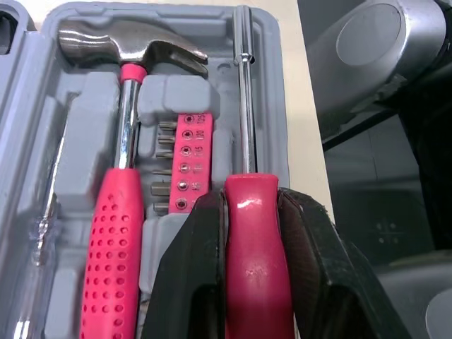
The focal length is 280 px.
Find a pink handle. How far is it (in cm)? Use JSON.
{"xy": [110, 289], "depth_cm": 10.1}
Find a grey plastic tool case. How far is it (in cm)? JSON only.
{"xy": [44, 90], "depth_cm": 12.6}
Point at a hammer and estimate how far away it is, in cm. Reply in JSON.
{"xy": [135, 45], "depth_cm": 13.6}
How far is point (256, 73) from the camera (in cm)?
14.0
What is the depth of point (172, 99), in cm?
12.5
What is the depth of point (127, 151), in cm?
12.2
